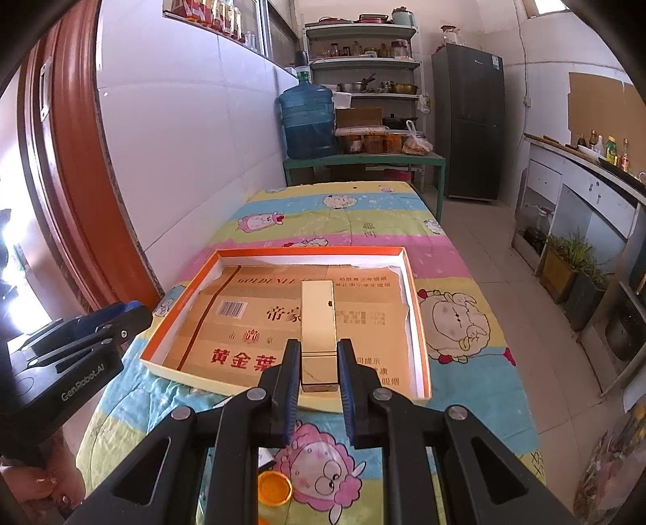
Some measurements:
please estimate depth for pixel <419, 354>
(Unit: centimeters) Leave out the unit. 21.9
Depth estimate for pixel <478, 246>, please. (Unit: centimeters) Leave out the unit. 132.8
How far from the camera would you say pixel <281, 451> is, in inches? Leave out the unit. 6.8
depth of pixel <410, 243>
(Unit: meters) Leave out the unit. 0.412
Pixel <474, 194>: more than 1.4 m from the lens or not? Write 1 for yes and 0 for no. 1
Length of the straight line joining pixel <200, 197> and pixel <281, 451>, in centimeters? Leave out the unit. 52.9
